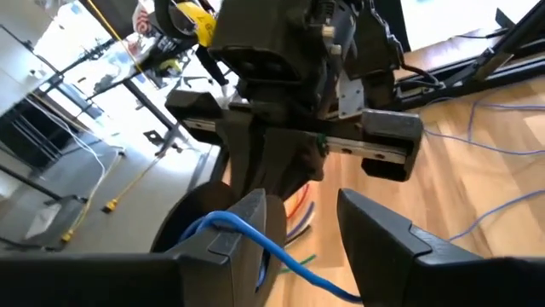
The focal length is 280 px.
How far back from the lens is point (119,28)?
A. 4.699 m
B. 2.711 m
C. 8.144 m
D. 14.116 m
B
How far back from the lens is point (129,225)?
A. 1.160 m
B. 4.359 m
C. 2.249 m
C
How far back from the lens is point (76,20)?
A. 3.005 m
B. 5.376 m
A
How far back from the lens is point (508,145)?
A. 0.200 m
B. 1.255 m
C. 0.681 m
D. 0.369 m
D
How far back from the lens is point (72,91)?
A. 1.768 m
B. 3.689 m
B
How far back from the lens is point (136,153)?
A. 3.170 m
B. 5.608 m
A
